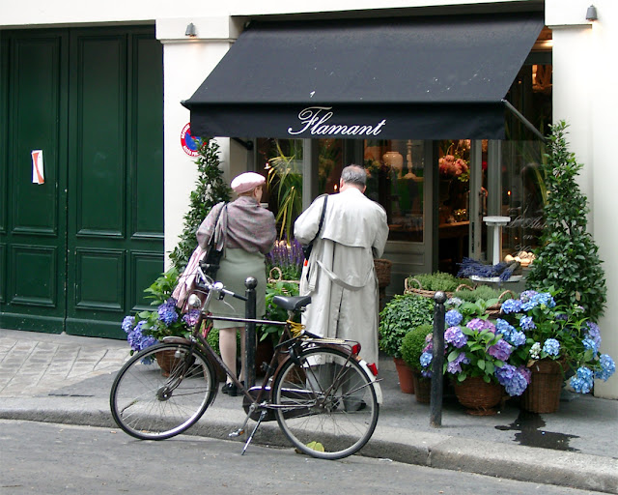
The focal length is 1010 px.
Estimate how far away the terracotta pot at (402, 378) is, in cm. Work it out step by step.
Opposite edges: (400, 358), (409, 394)
True size ≈ 29.1 cm
Apparent size = √((409 - 400)² + (394 - 358)²) = 37 px
Distance from the camera = focal length · true size / apparent size = 1010 · 29.1 / 37 = 794.4 cm
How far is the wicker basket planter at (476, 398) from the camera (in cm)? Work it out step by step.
Opposite edges: (455, 396), (504, 396)
True size ≈ 35.7 cm
Apparent size = 504 - 455 = 49 px
Distance from the camera = focal length · true size / apparent size = 1010 · 35.7 / 49 = 735.9 cm
